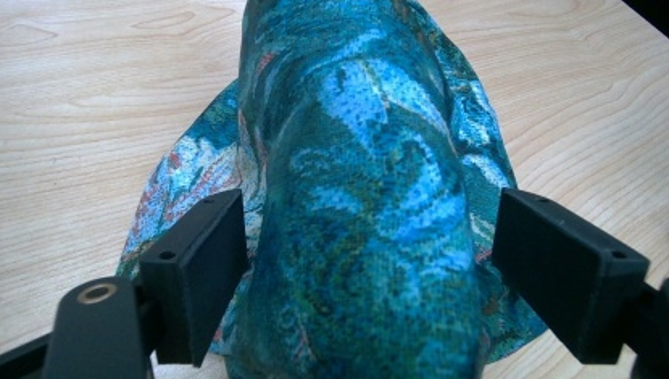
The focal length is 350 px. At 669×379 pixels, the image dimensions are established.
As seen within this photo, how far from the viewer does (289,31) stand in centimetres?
8.2

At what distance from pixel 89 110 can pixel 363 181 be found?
167mm

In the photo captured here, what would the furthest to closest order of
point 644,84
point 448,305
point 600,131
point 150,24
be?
point 644,84
point 600,131
point 150,24
point 448,305

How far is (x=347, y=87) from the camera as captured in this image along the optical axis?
0.225 feet

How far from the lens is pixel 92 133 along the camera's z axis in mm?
162

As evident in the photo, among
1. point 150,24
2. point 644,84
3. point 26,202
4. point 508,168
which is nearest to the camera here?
point 508,168

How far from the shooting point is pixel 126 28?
0.196 m

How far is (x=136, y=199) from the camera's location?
0.152 metres

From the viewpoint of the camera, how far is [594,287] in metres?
0.066

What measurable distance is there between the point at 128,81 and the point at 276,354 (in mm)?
173

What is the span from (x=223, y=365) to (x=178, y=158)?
0.241 ft

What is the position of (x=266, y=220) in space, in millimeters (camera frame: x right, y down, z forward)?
(-13, 6, 68)

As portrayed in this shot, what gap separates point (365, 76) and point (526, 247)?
5.4 cm

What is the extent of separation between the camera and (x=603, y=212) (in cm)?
20.6

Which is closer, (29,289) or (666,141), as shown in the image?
(29,289)

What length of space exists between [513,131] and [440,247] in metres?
0.200

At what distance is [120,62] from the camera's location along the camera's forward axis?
0.606 feet

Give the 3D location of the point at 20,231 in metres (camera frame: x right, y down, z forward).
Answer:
(-0.124, 0.017, 0.136)

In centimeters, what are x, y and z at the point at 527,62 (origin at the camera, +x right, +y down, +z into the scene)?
(14.7, -9.7, 26.5)

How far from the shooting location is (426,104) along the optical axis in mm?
70

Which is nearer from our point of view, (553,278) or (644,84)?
(553,278)

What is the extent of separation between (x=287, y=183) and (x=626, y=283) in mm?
66

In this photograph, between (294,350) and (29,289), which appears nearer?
(294,350)
